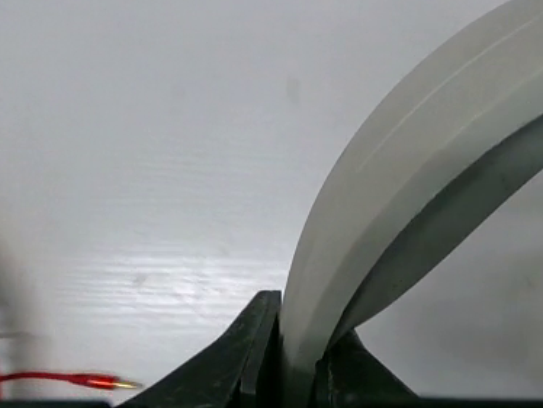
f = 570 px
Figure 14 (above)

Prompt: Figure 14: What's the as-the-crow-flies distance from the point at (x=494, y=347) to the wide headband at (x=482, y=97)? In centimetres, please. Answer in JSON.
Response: {"value_cm": 22.5}

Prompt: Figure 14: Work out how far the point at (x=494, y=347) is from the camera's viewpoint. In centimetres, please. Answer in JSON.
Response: {"value_cm": 27.6}

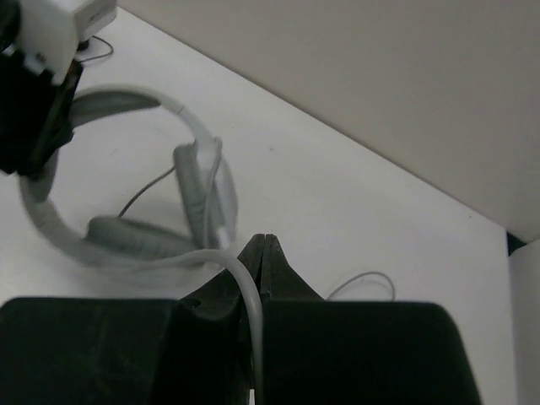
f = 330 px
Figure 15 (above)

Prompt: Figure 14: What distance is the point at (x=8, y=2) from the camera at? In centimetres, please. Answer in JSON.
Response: {"value_cm": 35.1}

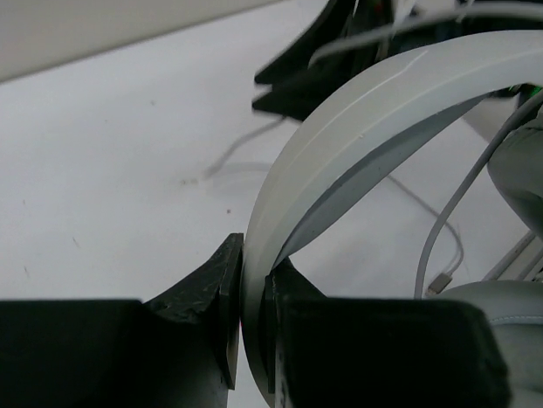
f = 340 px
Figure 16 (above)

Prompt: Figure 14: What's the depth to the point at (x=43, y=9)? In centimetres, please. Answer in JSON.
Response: {"value_cm": 34.7}

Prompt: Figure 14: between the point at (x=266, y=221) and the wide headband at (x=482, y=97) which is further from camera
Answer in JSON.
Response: {"value": "point at (x=266, y=221)"}

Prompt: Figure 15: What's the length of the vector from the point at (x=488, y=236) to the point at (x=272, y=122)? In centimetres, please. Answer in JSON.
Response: {"value_cm": 50.8}

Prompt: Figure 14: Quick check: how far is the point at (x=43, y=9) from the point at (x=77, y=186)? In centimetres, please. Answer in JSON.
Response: {"value_cm": 10.7}

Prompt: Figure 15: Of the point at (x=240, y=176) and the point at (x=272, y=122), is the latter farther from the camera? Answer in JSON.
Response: {"value": true}

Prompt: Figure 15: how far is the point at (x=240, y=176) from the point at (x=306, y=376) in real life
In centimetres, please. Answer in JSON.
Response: {"value_cm": 53.6}

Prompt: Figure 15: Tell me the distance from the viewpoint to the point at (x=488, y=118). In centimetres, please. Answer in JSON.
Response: {"value_cm": 56.6}

